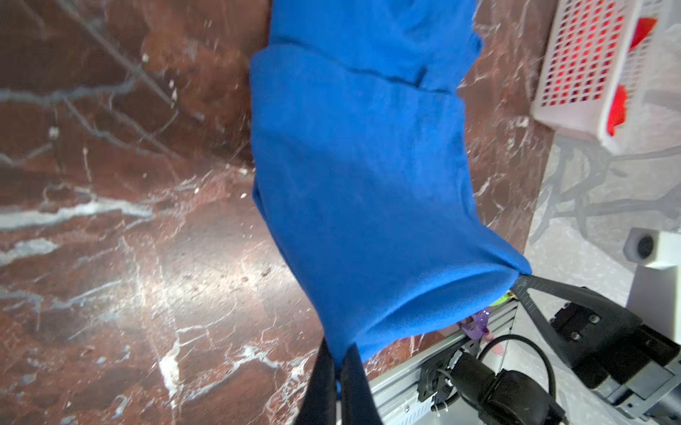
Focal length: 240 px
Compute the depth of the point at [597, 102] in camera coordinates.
That's 13.7 inches.

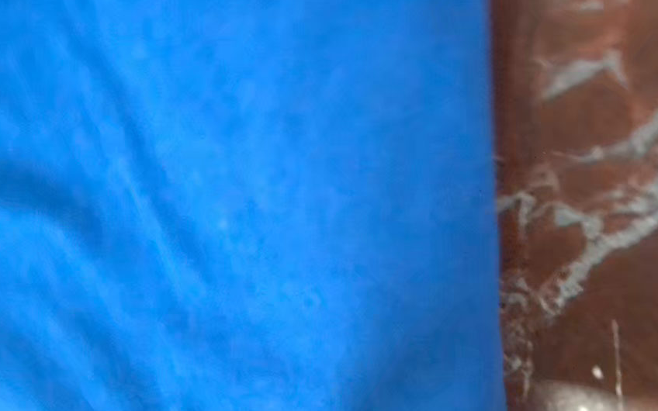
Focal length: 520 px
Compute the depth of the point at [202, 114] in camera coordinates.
That's 4.6 inches.

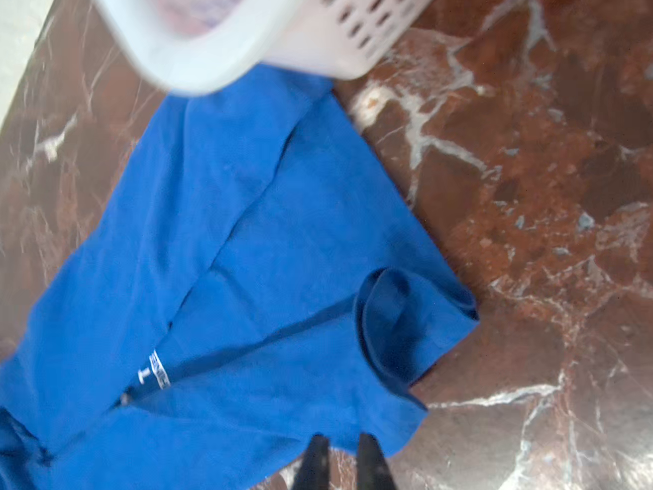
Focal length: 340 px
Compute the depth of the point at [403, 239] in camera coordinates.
That's 6.7 inches.

